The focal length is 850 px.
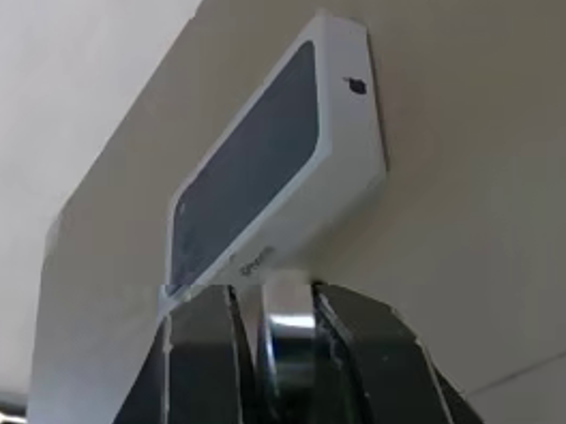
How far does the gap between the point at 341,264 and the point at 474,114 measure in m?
0.09

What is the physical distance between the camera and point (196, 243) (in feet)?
1.55

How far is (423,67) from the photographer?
1.224 feet

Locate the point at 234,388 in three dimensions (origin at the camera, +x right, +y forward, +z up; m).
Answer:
(-0.004, 0.071, -0.015)

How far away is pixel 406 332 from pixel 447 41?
0.984 feet

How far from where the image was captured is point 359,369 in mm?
73

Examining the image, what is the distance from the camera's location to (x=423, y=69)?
14.67 inches

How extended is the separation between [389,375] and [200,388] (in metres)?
0.02

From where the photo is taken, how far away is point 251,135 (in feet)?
1.48

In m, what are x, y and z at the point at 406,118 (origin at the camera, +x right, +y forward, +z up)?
(0.052, 0.374, 0.040)

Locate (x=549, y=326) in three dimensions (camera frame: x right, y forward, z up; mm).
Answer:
(82, 272, -36)

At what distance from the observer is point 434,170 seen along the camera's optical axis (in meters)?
0.35

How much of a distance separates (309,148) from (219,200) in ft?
0.31

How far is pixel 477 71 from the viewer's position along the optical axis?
1.113ft

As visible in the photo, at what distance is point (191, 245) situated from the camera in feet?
1.56

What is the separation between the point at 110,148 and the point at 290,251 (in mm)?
414

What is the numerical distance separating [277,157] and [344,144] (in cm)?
5.4

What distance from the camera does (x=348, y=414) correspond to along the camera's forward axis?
0.07m
